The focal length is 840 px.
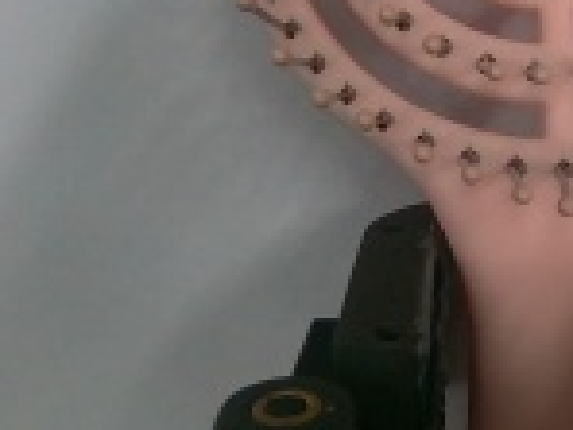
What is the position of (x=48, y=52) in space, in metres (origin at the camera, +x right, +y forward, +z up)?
(-0.029, 0.116, 0.021)

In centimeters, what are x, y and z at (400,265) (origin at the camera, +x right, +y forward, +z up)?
(1.1, 8.2, -0.5)

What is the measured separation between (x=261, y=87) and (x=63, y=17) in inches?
1.04

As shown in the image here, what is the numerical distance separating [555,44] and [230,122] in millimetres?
49

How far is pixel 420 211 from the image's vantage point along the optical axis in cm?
9.8

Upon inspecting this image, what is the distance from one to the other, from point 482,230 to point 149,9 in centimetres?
5.6

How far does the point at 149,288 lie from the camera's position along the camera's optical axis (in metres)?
0.118

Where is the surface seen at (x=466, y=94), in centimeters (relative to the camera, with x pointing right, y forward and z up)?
(1.7, 7.9, 1.1)

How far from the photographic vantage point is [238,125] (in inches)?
4.41

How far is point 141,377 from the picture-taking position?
120 millimetres

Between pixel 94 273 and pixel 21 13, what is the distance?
0.113 feet

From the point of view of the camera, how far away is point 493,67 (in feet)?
0.248

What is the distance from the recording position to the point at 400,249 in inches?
3.32

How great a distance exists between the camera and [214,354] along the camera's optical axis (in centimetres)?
11.7

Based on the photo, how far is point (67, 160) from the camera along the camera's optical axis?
11.8 cm

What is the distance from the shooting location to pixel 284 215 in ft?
0.369

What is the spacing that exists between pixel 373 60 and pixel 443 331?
0.030 m
